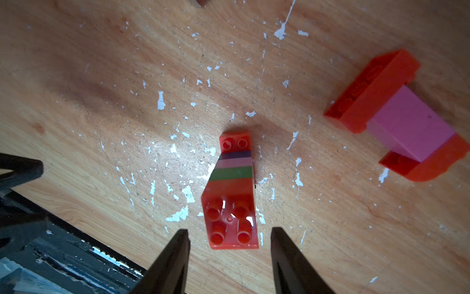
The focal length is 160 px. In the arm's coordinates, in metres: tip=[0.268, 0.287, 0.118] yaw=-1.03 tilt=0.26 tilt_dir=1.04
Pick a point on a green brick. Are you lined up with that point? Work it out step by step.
Green brick: at (234, 173)
Where the gripper would land: (233, 222)
Offset right in the picture: about -0.003 m
Offset up in the picture: about 0.020 m
Picture right, in the arm's axes = (cos(yaw), sin(yaw)) = (cos(-1.03), sin(-1.03)) = (0.515, -0.857)
Picture up, in the arm's axes = (-sin(yaw), cos(yaw)) = (0.857, 0.515)
Move = offset right * picture right + offset up * picture up = -0.003 * (0.515, -0.857) + 0.020 * (0.857, 0.515) = (0.016, 0.013) m
New position = tip + move = (0.268, 0.287) + (0.016, 0.013) = (0.284, 0.300) m
Length of the move = sqrt(0.016^2 + 0.013^2) = 0.021 m
Lined up (within 0.02 m)? 0.021 >= 0.02, so no
